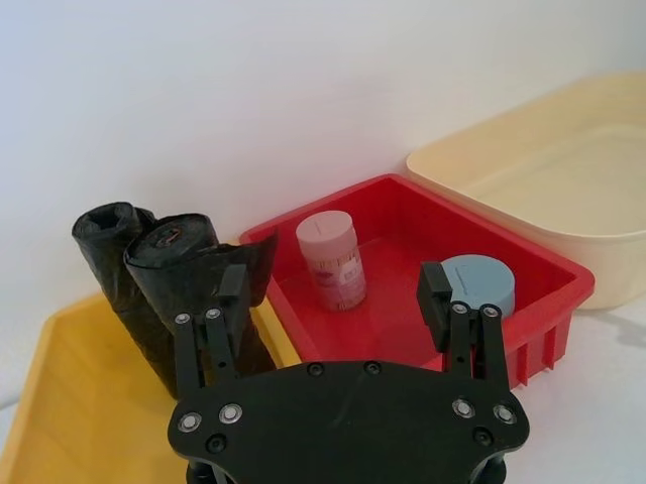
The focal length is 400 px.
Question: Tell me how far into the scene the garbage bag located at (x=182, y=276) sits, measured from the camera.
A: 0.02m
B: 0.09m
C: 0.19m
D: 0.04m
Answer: C

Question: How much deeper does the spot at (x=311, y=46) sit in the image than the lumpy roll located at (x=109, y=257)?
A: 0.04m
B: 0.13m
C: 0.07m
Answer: B

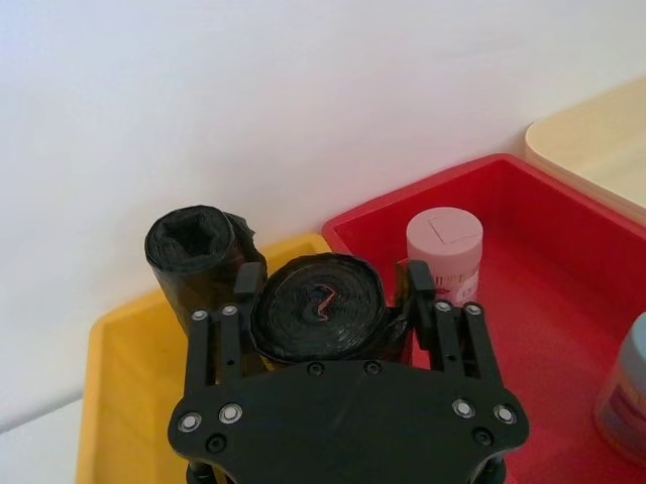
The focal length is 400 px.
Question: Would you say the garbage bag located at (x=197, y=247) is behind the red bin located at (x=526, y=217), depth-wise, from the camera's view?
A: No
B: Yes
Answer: A

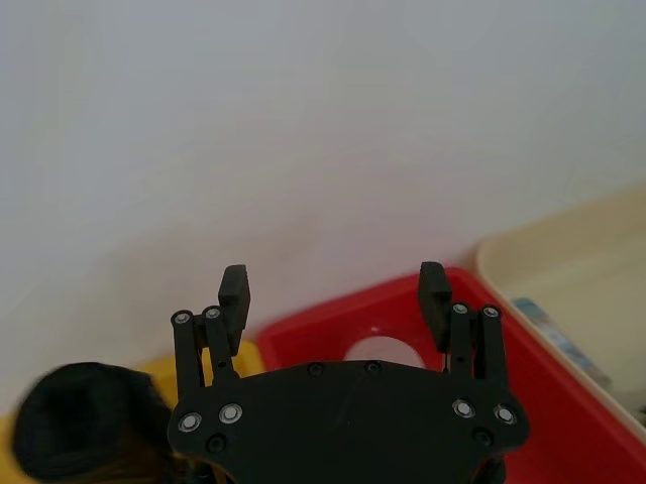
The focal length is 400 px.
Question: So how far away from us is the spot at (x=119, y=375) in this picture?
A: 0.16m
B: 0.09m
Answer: A

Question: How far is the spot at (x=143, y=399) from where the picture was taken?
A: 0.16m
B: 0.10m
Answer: A

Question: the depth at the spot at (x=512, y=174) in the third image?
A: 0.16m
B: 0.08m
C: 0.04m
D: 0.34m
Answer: D

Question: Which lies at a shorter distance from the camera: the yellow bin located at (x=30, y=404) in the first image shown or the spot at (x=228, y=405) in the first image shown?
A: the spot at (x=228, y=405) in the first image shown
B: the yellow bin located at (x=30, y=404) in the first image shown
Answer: A

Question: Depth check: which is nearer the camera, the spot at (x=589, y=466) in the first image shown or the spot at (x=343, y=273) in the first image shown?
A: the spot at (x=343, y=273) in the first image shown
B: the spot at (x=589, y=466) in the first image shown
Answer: B

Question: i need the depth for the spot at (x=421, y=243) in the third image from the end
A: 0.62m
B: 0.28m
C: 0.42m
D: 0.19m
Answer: C

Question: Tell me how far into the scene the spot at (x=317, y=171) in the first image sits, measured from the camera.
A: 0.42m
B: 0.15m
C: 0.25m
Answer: A

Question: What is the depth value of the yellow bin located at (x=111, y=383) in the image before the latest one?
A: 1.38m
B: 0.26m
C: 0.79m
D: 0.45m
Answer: B

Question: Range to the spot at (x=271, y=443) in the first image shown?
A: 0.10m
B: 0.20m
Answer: A

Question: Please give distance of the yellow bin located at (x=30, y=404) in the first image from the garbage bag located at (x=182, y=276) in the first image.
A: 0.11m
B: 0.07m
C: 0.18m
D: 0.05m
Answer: C

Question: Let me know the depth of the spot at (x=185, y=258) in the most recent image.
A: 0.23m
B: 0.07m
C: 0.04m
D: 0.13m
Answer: A

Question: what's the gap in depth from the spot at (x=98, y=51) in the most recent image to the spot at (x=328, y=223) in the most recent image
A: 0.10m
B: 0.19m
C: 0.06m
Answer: A

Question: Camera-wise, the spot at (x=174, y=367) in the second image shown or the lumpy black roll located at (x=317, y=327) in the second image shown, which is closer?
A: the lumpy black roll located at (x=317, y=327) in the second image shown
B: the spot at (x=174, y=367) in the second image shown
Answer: A

